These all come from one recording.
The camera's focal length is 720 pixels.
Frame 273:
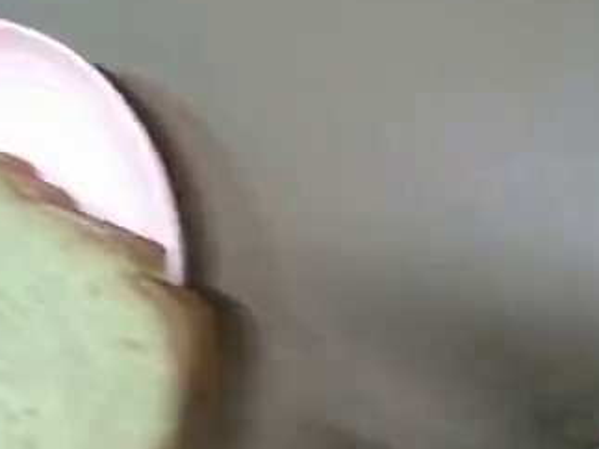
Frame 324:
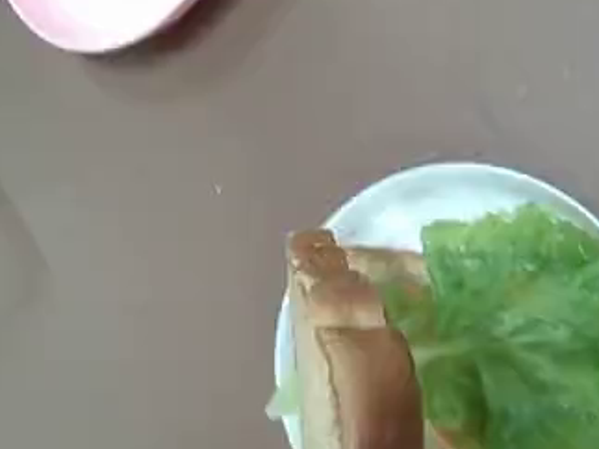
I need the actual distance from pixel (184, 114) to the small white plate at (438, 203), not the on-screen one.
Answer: 0.171 m
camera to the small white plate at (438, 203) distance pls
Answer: 0.324 m
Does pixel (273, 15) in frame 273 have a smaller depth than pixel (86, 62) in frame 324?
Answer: yes
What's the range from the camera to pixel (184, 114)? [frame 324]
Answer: 0.427 m
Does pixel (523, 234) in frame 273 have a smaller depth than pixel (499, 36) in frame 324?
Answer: yes
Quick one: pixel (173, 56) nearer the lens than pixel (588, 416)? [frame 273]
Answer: no
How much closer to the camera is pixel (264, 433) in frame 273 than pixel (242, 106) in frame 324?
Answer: 0.113 m
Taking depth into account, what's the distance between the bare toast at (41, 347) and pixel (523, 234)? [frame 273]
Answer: 0.182 m
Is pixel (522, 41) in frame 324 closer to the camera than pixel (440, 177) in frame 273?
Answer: no
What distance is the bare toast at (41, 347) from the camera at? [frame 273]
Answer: 0.278 m
